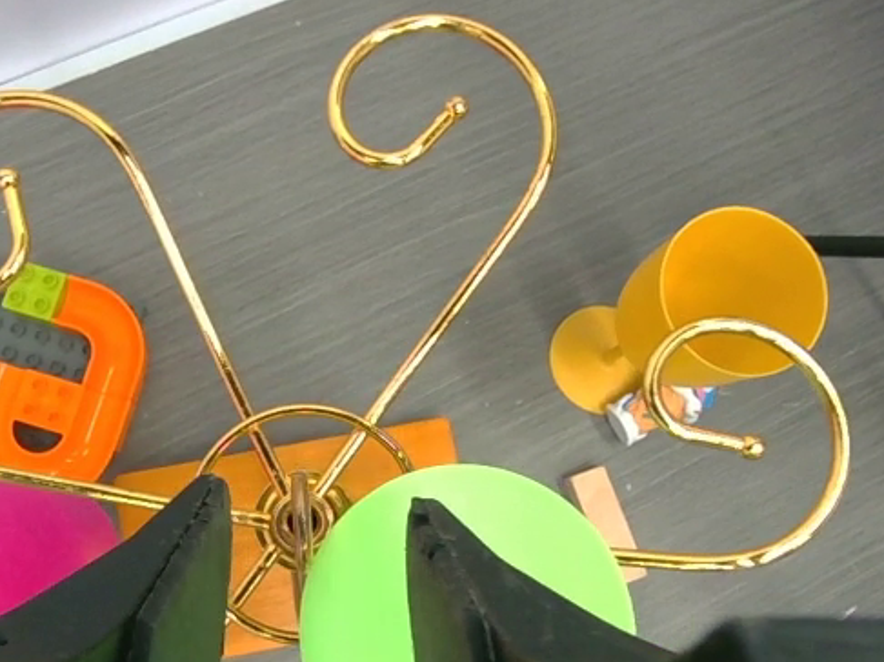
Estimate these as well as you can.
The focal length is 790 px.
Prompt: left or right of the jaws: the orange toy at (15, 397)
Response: left

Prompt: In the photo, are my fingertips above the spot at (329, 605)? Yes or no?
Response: yes

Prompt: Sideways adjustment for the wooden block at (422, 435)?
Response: 60 mm to the right

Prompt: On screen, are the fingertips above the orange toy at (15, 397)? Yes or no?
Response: no

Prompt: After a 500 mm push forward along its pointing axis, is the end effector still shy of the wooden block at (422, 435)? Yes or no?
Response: no

